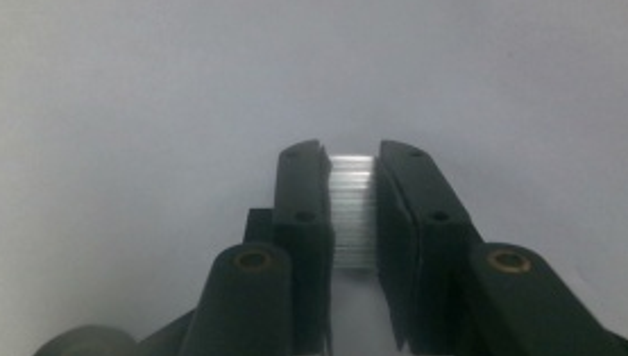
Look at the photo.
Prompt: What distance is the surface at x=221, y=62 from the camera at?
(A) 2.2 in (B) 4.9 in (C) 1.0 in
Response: (B) 4.9 in

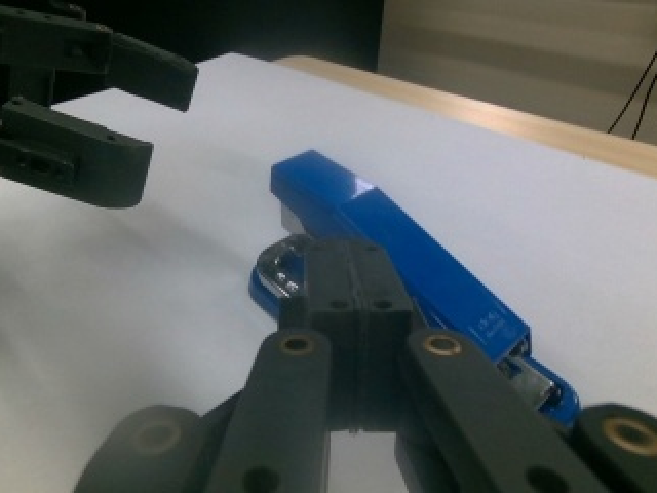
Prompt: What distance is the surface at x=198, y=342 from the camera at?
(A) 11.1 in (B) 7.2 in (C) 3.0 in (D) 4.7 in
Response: (B) 7.2 in

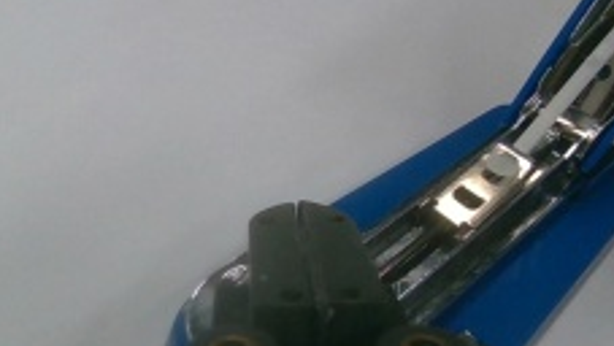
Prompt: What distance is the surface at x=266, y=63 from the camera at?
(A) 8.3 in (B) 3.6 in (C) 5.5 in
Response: (A) 8.3 in

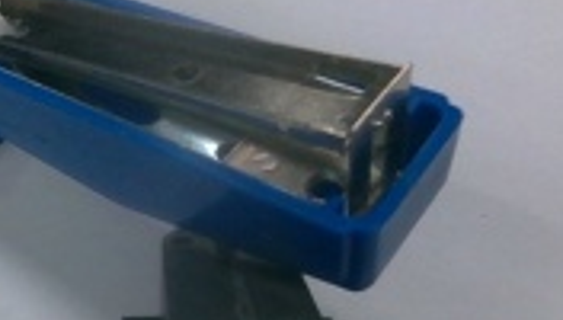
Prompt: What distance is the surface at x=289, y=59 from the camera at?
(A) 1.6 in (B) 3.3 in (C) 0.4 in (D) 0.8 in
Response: (B) 3.3 in

